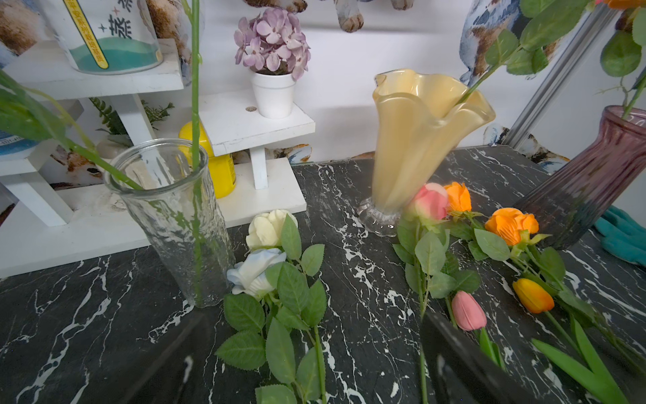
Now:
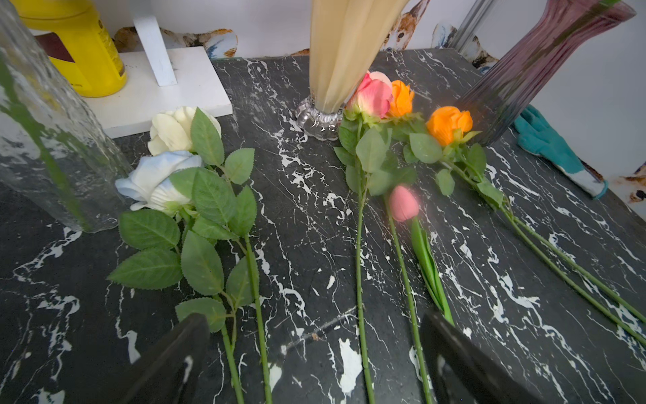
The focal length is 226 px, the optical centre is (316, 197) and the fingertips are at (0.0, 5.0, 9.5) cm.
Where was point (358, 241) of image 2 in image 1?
[421, 347]
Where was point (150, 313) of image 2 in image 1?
[235, 391]
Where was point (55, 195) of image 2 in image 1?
[188, 277]
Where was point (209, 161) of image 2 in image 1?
[291, 255]
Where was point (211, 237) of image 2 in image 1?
[289, 326]
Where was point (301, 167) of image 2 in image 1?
[363, 262]
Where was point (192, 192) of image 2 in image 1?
[278, 282]
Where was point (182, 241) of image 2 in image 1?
[267, 327]
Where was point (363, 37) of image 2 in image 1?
[420, 165]
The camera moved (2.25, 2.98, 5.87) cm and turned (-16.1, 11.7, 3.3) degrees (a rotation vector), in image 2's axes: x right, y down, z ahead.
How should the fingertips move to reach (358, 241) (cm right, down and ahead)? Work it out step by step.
Same point in image 1: (421, 347)
Lens distortion: small, but non-square pixels can throw off triangulation
Estimated depth ≈ 27.8 cm
Right of the camera ≈ 5.2 cm
Down from the camera ≈ 5.1 cm
Offset = (right, down, depth) - fingertips = (5.2, 5.1, 27.8) - (0.0, 5.0, 9.5) = (5.2, 0.1, 18.3) cm
Between the fingers? no
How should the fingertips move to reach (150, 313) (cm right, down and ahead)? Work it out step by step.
Same point in image 1: (235, 391)
Lens distortion: small
Corrected for the turn = (235, 391) rotated by (16.1, -11.7, -3.3) degrees = (207, 316)
Parallax in x = 207 - 150 = 57 px
Pixels from centre = 207 - 316 = -109 px
Depth = (focal length * move right - pixels from centre * move ahead) / parallax = (226 * 2.25 - (-109) * 5.87) / 57 = (508.5 - (-639.83)) / 57 = 1148.33 / 57 = 20.1 cm
Right of the camera ≈ -14.7 cm
Down from the camera ≈ 9.8 cm
Offset = (right, down, depth) - fingertips = (-14.7, 9.8, 20.1) - (0.0, 5.0, 9.5) = (-14.7, 4.8, 10.6) cm
Between the fingers? no
